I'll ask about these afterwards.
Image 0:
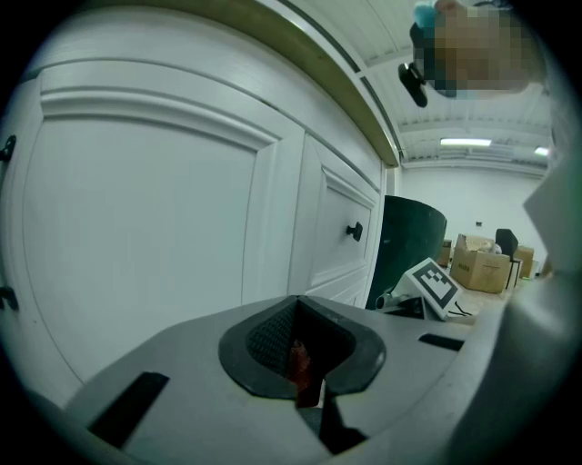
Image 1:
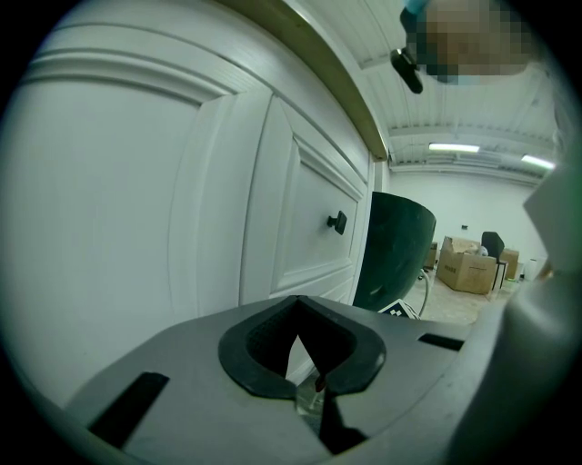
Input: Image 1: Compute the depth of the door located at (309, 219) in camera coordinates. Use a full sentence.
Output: The range from the camera to the door located at (309, 219) is 16.1 centimeters.
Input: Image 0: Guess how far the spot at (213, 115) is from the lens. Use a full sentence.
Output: Relative to the camera, the spot at (213, 115) sits at a depth of 7.2 centimeters.
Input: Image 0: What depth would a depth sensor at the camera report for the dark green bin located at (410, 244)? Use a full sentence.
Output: The range from the camera to the dark green bin located at (410, 244) is 46.2 centimeters.
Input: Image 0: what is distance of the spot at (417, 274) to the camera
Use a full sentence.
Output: In camera coordinates, the spot at (417, 274) has a depth of 11.8 centimeters.
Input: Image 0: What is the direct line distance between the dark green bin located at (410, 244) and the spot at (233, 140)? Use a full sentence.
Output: The real-world distance between the dark green bin located at (410, 244) and the spot at (233, 140) is approximately 65.6 centimeters.
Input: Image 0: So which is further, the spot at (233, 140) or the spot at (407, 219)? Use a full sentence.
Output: Comparing how far the spot at (233, 140) and the spot at (407, 219) are from the camera, the farther is the spot at (407, 219).
